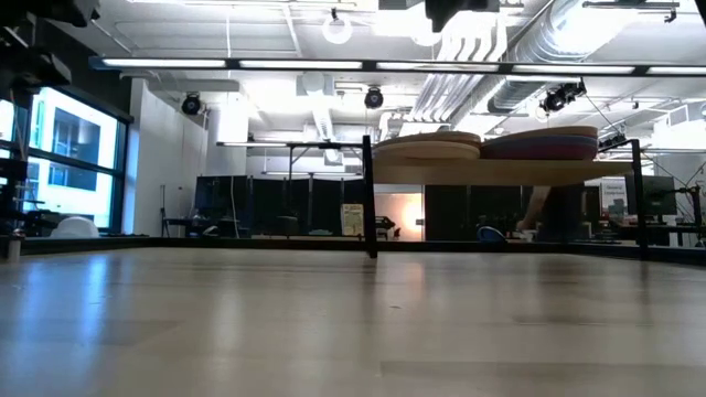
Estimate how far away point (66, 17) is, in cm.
29.5
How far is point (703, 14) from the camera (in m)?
0.395
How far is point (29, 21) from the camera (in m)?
0.296
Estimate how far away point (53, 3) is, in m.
0.281
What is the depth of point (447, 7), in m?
0.372
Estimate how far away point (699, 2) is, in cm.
39.4
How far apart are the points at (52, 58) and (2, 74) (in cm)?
5.2
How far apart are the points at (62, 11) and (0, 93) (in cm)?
8.0
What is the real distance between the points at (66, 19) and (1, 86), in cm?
7.3
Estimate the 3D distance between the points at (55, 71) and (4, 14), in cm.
5.3
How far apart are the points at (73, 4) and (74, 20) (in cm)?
2.4
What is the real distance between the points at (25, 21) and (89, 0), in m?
0.055
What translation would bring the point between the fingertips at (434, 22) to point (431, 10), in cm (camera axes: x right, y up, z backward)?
-0.5, 0.6, 1.1
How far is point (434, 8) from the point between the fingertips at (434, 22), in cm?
1.5
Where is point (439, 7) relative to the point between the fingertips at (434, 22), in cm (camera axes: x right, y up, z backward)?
0.2, 0.7, 1.5
